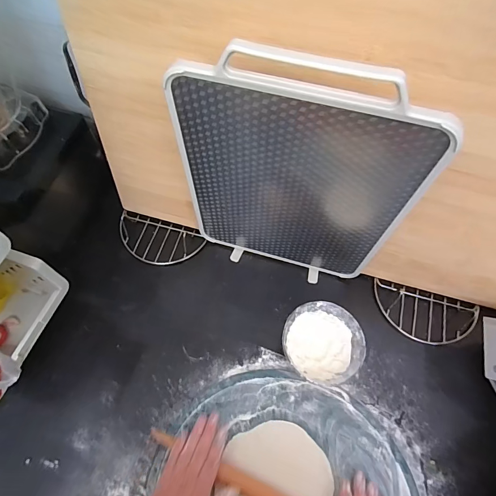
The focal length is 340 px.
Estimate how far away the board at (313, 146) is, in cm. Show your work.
Edge pixels: (175, 137), (463, 137)
True span ≈ 38.0 cm
Span in the image = 463 - 175 = 288 px
Distance from the camera = focal length * true span / span in the image = 340 * 38.0 / 288 = 44.9 cm
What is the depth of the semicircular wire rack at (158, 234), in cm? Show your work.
Edge pixels: (119, 219), (207, 243)
True span ≈ 16.9 cm
Span in the image = sqrt((207 - 119)^2 + (243 - 219)^2) = 91 px
Distance from the camera = focal length * true span / span in the image = 340 * 16.9 / 91 = 63.1 cm
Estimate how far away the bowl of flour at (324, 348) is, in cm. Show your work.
Edge pixels: (281, 342), (366, 343)
True span ≈ 13.2 cm
Span in the image = sqrt((366 - 281)^2 + (343 - 342)^2) = 85 px
Distance from the camera = focal length * true span / span in the image = 340 * 13.2 / 85 = 52.8 cm
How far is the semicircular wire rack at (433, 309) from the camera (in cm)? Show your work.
Edge pixels: (373, 292), (478, 320)
True span ≈ 18.4 cm
Span in the image = sqrt((478 - 373)^2 + (320 - 292)^2) = 109 px
Distance from the camera = focal length * true span / span in the image = 340 * 18.4 / 109 = 57.4 cm
